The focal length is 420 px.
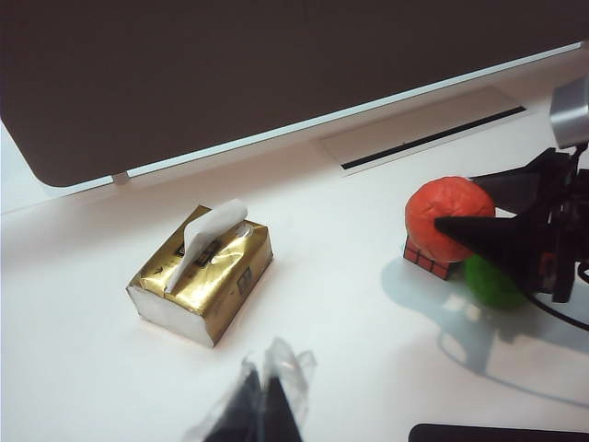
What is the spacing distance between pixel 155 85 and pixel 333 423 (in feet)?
1.531

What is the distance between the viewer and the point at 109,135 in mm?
581

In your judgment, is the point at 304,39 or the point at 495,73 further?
the point at 495,73

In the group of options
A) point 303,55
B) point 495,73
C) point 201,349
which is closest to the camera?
point 201,349

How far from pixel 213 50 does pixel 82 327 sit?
0.384 meters

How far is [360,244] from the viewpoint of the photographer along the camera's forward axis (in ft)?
1.757

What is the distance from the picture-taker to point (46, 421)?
0.391 meters

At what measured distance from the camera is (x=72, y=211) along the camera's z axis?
1.977 ft

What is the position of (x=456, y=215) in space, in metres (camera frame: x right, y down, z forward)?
(0.124, -0.005, 0.335)

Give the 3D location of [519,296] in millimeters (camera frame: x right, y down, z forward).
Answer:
(219, 74, 423)

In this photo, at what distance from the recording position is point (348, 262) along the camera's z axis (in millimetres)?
514

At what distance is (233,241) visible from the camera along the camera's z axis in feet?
1.523

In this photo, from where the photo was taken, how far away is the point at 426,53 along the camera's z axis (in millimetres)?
736

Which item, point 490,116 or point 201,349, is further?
point 490,116

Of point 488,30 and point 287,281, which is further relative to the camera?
point 488,30

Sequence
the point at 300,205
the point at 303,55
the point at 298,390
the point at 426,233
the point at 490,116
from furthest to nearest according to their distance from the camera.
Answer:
the point at 490,116
the point at 303,55
the point at 300,205
the point at 298,390
the point at 426,233

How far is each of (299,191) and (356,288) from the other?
190 millimetres

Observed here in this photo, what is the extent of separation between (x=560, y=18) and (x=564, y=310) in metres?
0.662

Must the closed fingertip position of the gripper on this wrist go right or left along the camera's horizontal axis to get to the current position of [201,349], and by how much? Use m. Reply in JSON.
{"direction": "left", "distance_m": 0.097}

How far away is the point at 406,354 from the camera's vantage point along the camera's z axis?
0.425 meters

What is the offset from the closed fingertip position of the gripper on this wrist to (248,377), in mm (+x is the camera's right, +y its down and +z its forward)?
(-44, 116, 320)

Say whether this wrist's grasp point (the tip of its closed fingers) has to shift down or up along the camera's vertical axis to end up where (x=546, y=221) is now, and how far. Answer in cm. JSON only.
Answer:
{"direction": "up", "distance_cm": 3.8}

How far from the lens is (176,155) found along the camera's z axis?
64.5cm

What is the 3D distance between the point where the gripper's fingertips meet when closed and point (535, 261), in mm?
264

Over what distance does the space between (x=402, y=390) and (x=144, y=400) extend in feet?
0.809

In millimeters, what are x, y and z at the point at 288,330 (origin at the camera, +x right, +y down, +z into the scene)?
(-15, 117, 451)

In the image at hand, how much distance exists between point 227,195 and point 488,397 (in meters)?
0.413
